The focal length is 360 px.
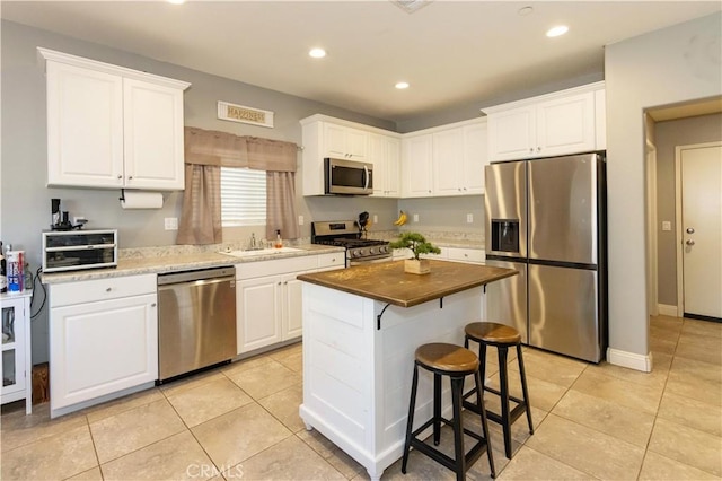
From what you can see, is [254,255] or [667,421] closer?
[667,421]

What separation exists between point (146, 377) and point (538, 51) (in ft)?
13.5

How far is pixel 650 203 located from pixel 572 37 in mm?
2649

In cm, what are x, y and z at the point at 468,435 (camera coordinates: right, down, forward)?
(58, 104, 194)

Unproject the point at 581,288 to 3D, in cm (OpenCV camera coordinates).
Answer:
(190, 41, 312)

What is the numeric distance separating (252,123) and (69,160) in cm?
172

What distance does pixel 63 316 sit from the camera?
2334 mm

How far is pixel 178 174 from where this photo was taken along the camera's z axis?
3053 mm

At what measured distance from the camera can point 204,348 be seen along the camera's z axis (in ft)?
9.66

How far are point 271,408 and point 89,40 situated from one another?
3152 mm

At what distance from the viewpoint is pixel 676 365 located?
3.09 m

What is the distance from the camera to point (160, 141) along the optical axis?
294 cm

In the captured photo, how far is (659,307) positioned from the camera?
15.1 ft

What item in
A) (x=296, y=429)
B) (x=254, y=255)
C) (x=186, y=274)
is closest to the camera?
(x=296, y=429)

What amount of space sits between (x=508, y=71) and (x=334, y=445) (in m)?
3.60

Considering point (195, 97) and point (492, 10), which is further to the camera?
point (195, 97)

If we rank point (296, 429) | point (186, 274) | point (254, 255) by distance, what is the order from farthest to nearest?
point (254, 255) → point (186, 274) → point (296, 429)

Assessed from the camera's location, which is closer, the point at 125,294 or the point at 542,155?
the point at 125,294

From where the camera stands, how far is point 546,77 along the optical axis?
12.3 feet

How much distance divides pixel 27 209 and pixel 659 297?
6593mm

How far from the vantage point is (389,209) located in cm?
548

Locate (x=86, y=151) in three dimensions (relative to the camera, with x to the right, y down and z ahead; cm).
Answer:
(-198, -64, 261)

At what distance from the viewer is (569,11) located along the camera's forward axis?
253 centimetres
